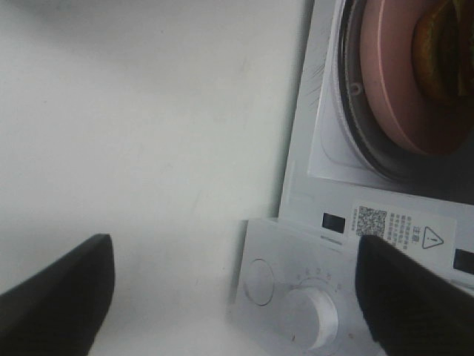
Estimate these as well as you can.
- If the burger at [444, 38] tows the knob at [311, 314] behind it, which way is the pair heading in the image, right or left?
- right
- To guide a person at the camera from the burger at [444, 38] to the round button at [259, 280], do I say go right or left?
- left
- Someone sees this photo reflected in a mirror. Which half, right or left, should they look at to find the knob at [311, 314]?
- left
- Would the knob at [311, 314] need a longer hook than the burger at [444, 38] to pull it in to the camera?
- no
